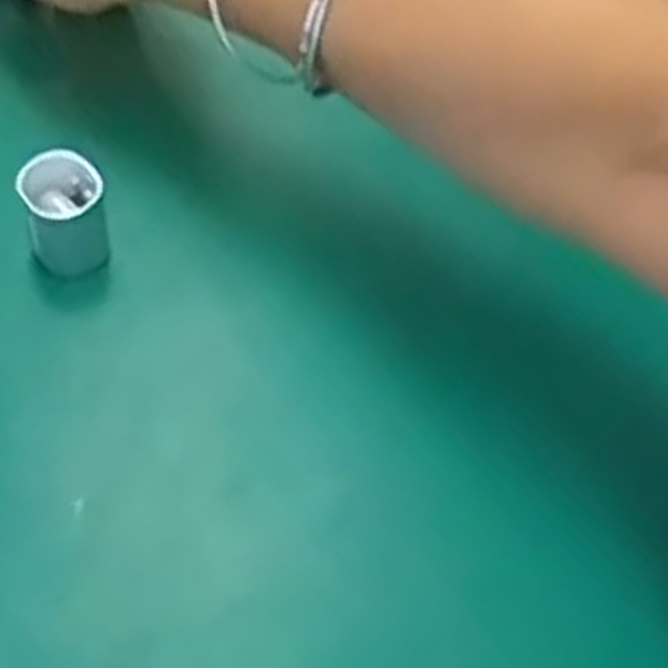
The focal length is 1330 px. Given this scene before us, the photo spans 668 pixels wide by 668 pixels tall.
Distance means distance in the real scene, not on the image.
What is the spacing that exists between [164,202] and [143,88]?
0.06m

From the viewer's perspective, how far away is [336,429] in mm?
469

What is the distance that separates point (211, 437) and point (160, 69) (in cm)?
18.4

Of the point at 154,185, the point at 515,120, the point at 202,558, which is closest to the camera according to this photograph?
the point at 515,120

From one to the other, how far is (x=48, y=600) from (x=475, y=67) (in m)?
0.21

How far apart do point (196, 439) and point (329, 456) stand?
0.05 meters

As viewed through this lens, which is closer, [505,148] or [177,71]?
[505,148]

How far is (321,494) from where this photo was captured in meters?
0.46

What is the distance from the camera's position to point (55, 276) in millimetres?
510

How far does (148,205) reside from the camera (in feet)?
1.75

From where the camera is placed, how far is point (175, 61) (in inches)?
22.51

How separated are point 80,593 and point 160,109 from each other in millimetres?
222

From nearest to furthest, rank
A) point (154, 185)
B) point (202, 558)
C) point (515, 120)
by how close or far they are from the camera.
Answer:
point (515, 120) → point (202, 558) → point (154, 185)

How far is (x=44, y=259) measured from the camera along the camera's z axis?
0.51 m

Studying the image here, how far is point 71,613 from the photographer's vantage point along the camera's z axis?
427 millimetres

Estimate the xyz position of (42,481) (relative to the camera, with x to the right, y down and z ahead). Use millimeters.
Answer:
(-99, 50, 447)

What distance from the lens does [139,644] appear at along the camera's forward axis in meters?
0.42

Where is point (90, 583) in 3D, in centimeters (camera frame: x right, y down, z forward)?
(-8.1, 8.2, 43.2)

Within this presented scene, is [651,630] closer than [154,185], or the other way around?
[651,630]

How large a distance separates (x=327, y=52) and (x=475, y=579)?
0.18m

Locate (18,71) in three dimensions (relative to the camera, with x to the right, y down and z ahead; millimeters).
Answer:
(-131, -108, 565)

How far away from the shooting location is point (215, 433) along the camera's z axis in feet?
1.52

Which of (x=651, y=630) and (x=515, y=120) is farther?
(x=651, y=630)
